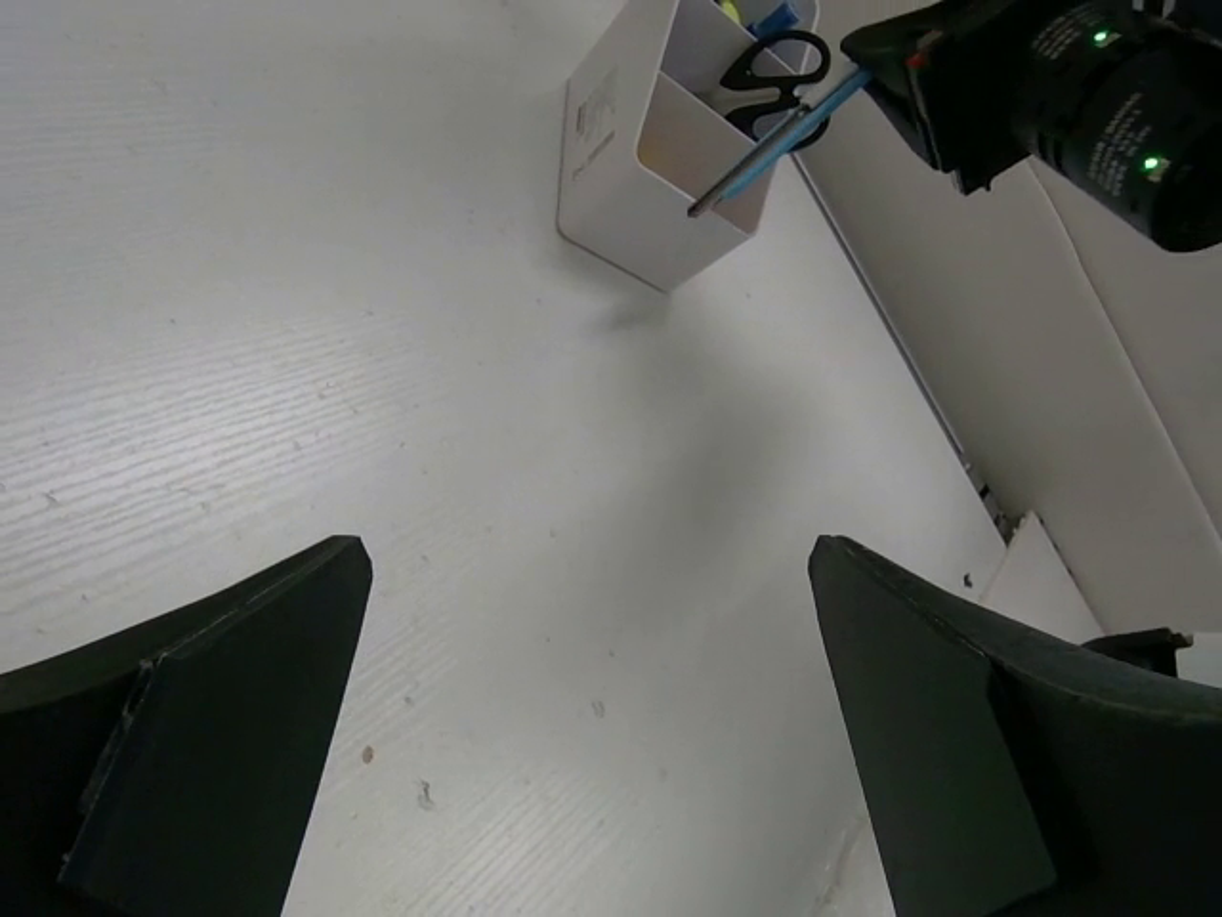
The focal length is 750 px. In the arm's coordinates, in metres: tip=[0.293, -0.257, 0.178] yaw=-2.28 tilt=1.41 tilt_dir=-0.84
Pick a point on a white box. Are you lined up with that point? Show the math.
White box: at (640, 182)
Spot straight below the gripper: (317, 688)
Offset right in the image ≈ 0.101 m
Offset up in the image ≈ 0.260 m
Image right, in the arm's axes = (cos(yaw), sin(yaw)) = (cos(-2.28), sin(-2.28)) = (-0.651, -0.759)
Image up, in the arm's axes = (-sin(yaw), cos(yaw)) = (0.759, -0.651)
Move = offset right · image right + offset up · image up = 0.101 · (-0.651, -0.759) + 0.260 · (0.759, -0.651) = (0.132, -0.246) m
Target = tip + move = (0.293, -0.257) + (0.132, -0.246) = (0.425, -0.503) m
Distance to move = √(0.132² + (-0.246)²) = 0.279 m
Lined up (within 0.02 m)? 0.279 ≥ 0.02, so no
